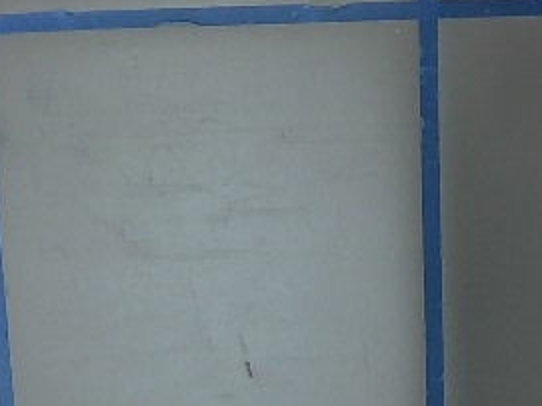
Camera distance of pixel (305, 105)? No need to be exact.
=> Its depth is about 49 cm.
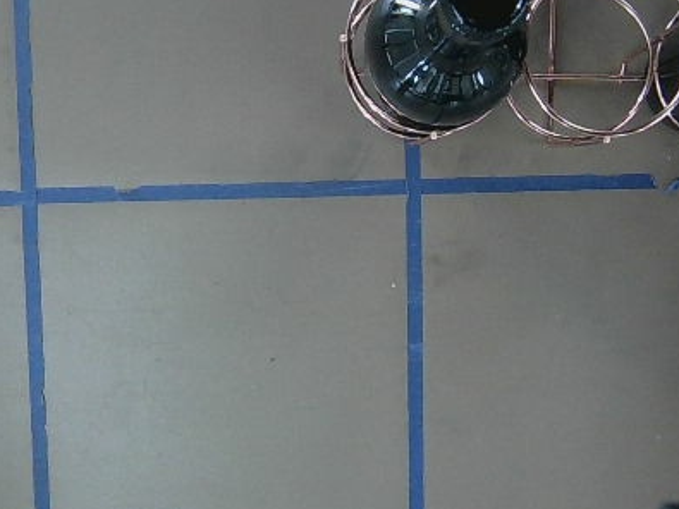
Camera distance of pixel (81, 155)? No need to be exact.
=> Its depth is about 51 cm.
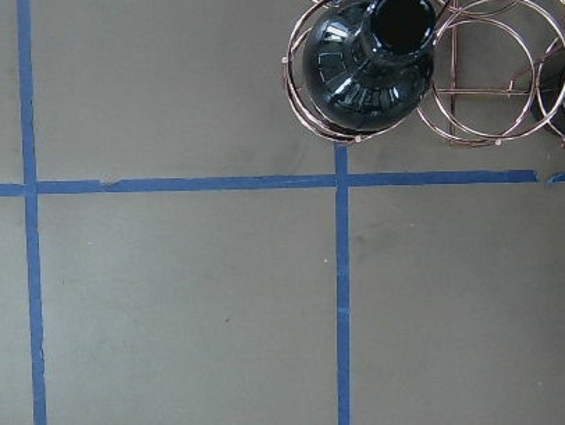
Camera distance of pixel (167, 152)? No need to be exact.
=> Its depth is about 51 cm.
